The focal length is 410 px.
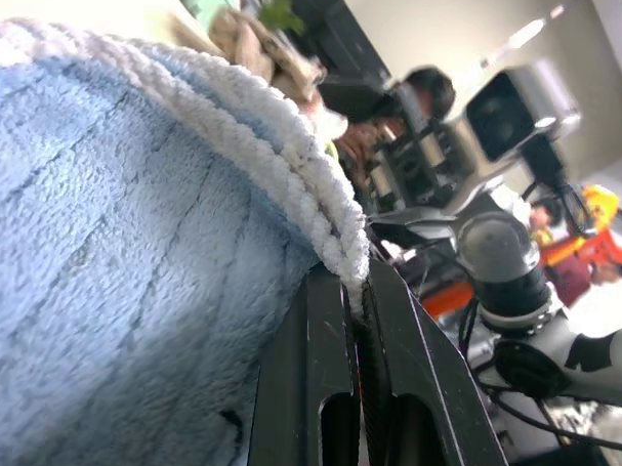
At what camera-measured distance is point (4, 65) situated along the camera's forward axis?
0.083 m

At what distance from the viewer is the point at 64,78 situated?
9.0 cm

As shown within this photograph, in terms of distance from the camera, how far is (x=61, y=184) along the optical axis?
0.081m

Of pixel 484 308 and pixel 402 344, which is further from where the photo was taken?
pixel 484 308

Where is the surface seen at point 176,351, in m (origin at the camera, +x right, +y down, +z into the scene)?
(-0.027, 0.024, 0.079)

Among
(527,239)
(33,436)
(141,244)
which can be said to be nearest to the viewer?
(33,436)

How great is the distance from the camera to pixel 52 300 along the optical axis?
7.0 cm

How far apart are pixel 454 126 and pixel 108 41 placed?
19.8cm

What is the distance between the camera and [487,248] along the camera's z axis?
315 mm

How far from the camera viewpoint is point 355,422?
0.202ft

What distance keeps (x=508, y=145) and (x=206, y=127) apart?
7.17 inches

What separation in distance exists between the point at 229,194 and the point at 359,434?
0.198 feet

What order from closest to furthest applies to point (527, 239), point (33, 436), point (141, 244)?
point (33, 436), point (141, 244), point (527, 239)

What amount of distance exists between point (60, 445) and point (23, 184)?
0.159 feet

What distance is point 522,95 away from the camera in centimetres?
21.0

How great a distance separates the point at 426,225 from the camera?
24.1cm

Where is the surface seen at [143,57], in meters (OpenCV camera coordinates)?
(-0.041, -0.043, 0.097)

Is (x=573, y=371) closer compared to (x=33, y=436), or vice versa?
(x=33, y=436)

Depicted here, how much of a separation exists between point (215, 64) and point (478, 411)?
92 millimetres

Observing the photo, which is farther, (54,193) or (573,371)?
(573,371)

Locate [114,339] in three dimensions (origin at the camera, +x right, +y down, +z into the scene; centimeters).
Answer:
(-3.6, 2.0, 7.3)

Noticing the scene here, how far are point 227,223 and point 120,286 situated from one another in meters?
0.028

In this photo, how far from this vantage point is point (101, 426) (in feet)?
0.228
